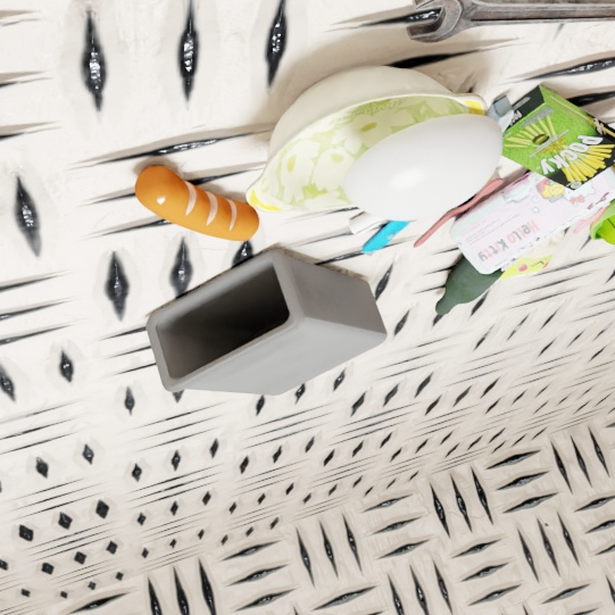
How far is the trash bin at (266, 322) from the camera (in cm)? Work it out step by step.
Opposite edges: (163, 385), (368, 282)
True size across the view: about 27.0 cm
Size in pixels = sqrt((368 - 163)^2 + (385 - 282)^2) = 229 px
Focal length: about 1040 px
Distance from the camera = focal length * true size / size in pixels = 1040 * 27.0 / 229 = 122.6 cm
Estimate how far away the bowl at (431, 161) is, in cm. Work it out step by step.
Opposite edges: (352, 204), (501, 129)
True size across the view: about 14.7 cm
Size in pixels = sqrt((501 - 352)^2 + (204 - 129)^2) = 167 px
Distance from the camera = focal length * true size / size in pixels = 1040 * 14.7 / 167 = 91.5 cm
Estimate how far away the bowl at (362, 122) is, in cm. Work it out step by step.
Opposite edges: (249, 204), (431, 76)
True size across the view: about 19.1 cm
Size in pixels = sqrt((431 - 249)^2 + (204 - 76)^2) = 223 px
Distance from the camera = focal length * true size / size in pixels = 1040 * 19.1 / 223 = 89.1 cm
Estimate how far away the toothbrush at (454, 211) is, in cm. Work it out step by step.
Opposite edges: (413, 243), (502, 178)
True size across the view: about 12.9 cm
Size in pixels = sqrt((502 - 413)^2 + (243 - 178)^2) = 110 px
Distance from the camera = focal length * true size / size in pixels = 1040 * 12.9 / 110 = 122.0 cm
